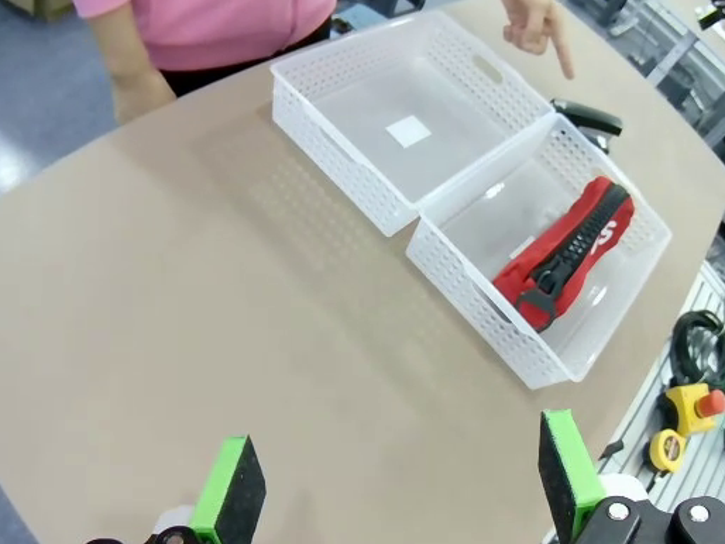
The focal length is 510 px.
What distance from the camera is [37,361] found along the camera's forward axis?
0.37 m

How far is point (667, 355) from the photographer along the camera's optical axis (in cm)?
75.7

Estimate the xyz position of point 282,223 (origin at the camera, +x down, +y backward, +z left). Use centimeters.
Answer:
(-4.8, -49.8, 7.8)

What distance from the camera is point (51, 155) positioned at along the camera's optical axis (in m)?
1.46

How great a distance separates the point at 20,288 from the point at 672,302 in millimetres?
769

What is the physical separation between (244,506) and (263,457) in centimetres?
29.2

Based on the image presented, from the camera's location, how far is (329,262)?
19.38 inches

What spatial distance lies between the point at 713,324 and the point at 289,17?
2.863 feet

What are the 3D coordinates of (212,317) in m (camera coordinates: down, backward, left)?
(0.040, -0.434, 0.132)

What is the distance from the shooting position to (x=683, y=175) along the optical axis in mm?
776

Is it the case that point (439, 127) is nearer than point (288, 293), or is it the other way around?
point (288, 293)

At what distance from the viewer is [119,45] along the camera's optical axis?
534 millimetres

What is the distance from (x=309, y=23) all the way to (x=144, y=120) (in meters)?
0.33

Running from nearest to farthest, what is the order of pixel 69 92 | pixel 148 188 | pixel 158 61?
pixel 148 188, pixel 158 61, pixel 69 92

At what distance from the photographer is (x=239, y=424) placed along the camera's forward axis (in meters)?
0.40

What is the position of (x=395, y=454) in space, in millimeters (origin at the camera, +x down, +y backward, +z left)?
(158, -424, -29)

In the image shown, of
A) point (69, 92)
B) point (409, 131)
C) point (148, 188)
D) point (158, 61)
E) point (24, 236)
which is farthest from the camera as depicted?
point (69, 92)

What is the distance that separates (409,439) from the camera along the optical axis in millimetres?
433

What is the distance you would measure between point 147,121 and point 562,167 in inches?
20.04

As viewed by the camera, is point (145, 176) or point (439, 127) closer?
point (145, 176)

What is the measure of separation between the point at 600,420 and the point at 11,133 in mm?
1892

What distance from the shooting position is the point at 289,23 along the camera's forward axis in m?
0.68

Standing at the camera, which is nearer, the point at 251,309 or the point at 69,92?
the point at 251,309
